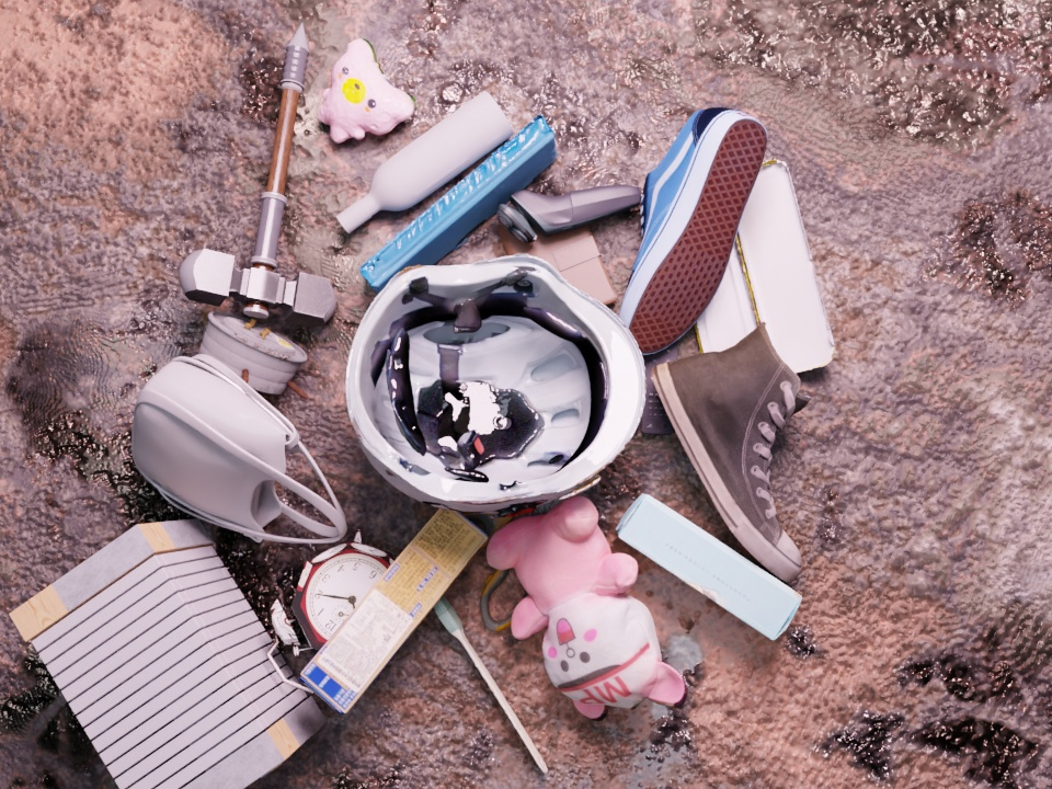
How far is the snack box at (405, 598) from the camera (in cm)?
93.4
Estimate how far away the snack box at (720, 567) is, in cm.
95.1
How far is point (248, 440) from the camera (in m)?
0.920
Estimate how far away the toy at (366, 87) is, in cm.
103.2
